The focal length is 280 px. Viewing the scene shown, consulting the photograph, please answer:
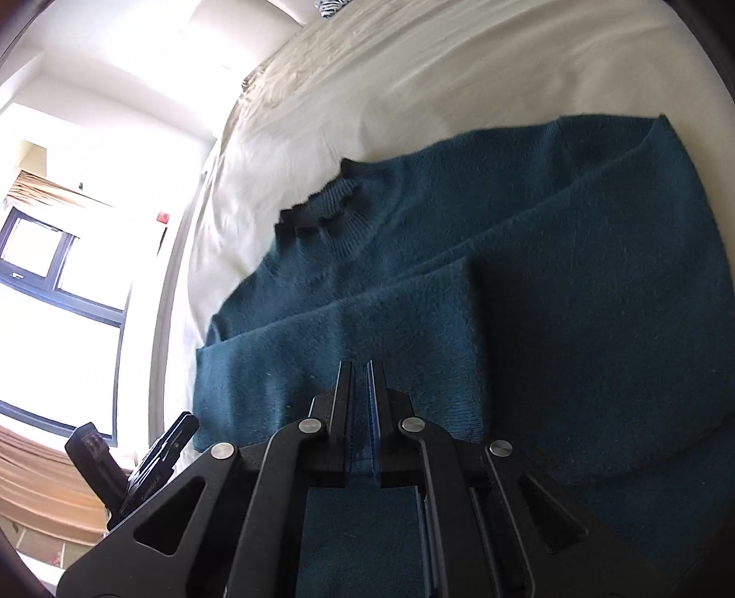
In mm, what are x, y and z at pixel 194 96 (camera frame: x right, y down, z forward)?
(-1190, -1444, 1386)

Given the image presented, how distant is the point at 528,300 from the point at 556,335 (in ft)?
0.078

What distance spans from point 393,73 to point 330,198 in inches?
7.26

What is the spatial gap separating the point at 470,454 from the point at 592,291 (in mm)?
100

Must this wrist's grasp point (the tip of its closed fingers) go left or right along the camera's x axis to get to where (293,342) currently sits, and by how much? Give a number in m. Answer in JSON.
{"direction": "left", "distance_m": 0.054}

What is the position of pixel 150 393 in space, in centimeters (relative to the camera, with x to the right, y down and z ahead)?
(-109.7, 50.4, 112.3)

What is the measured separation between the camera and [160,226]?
6.452 ft

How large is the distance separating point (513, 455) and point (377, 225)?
0.180m

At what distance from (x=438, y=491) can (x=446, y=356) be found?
9.7 cm

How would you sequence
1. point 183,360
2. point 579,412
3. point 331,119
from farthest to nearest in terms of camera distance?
point 183,360
point 331,119
point 579,412

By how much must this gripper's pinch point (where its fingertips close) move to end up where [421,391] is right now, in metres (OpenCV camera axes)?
(0.032, 0.015, 0.019)

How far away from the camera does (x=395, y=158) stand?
215 mm

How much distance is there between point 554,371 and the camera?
0.354ft

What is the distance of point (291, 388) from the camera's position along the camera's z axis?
21.1cm

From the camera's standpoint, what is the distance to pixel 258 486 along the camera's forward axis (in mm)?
53

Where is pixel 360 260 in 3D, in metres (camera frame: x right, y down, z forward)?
(0.000, -0.028, 0.212)

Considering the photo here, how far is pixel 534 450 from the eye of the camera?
10.2 centimetres

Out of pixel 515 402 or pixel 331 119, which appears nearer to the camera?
pixel 515 402

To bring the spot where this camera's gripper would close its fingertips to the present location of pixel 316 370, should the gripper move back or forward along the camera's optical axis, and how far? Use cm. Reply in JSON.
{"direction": "forward", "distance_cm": 7.2}

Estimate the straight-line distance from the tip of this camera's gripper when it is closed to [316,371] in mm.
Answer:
81

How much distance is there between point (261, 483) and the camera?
54 mm

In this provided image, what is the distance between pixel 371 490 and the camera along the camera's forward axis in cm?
15.3

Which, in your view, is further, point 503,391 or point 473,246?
point 473,246

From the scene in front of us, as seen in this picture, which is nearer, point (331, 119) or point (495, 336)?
point (495, 336)

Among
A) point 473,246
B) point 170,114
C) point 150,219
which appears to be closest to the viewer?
point 473,246

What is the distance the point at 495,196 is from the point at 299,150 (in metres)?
0.295

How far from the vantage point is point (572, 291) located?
110mm
